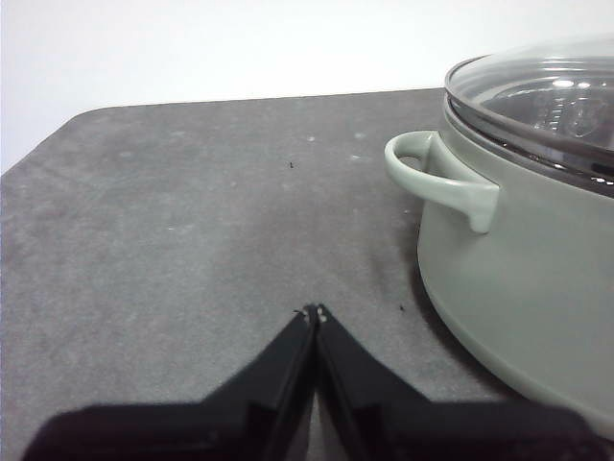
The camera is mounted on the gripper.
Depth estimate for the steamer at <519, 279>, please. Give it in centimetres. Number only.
19.8
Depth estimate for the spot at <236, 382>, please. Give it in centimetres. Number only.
8.6
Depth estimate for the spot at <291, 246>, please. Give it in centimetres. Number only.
37.2
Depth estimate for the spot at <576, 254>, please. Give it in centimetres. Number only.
17.3
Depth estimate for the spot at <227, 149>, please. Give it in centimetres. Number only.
55.8
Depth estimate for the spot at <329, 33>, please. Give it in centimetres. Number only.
68.8
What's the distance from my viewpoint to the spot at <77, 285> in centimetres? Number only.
34.0
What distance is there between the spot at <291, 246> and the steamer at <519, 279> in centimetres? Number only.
20.8
